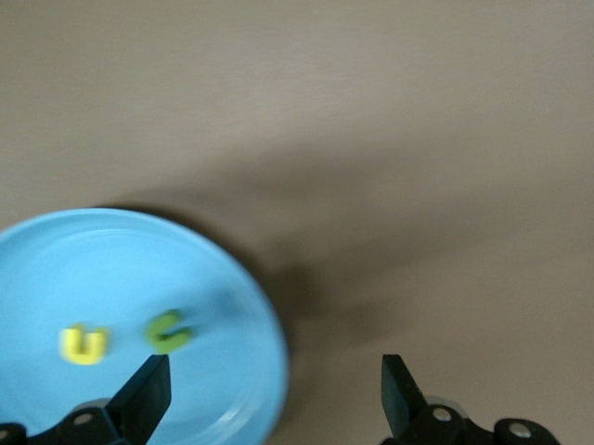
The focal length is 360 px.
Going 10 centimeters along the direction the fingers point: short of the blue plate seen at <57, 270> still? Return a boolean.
False
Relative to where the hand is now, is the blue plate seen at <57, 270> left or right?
left
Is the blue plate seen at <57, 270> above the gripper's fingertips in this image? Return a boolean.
True
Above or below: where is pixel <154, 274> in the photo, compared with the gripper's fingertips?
Above
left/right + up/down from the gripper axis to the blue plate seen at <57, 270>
13.2 centimeters to the left and 3.2 centimeters up
